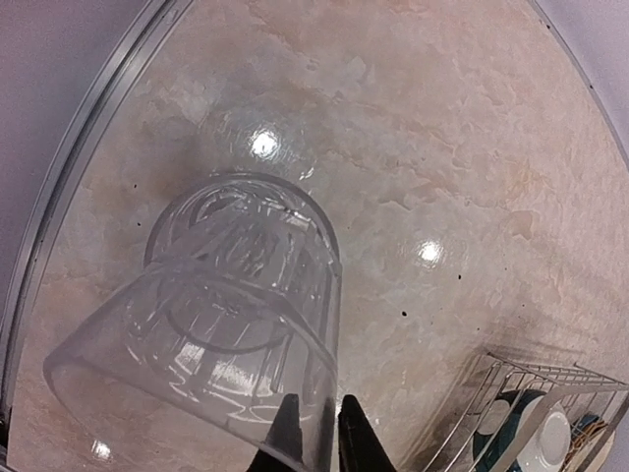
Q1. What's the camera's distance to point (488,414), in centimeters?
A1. About 27 cm.

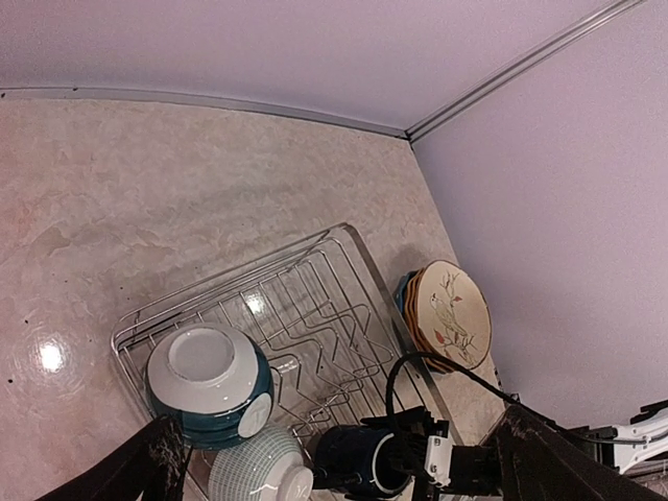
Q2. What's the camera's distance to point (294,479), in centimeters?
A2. About 27 cm.

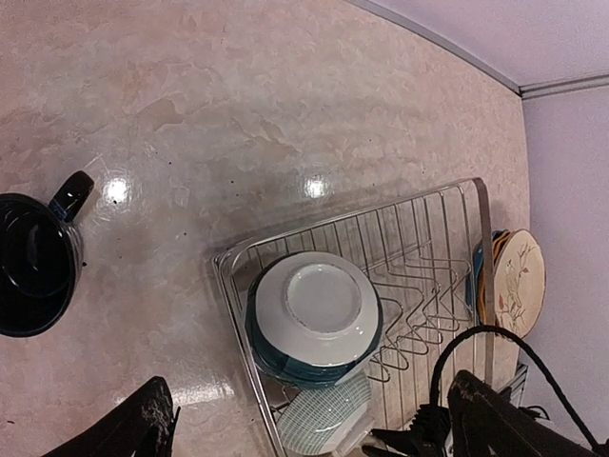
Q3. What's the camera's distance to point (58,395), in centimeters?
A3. About 22 cm.

